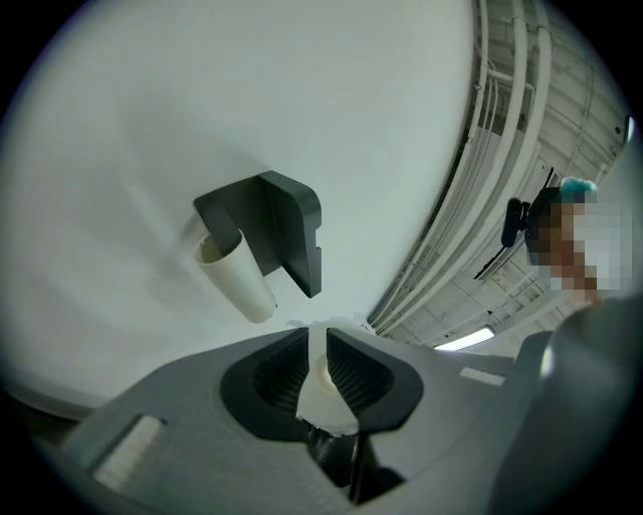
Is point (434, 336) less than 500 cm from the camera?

Yep

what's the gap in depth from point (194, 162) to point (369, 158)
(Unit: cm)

Roughly 18.2 cm

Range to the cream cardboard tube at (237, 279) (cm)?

Roughly 12.4 cm

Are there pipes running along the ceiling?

Yes, several pale pipes run along the ceiling.

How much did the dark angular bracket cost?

Can't tell from the photo.

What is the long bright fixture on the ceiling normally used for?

It is normally used to light up the room.

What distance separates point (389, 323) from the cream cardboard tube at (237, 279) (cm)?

Roughly 377.0 cm

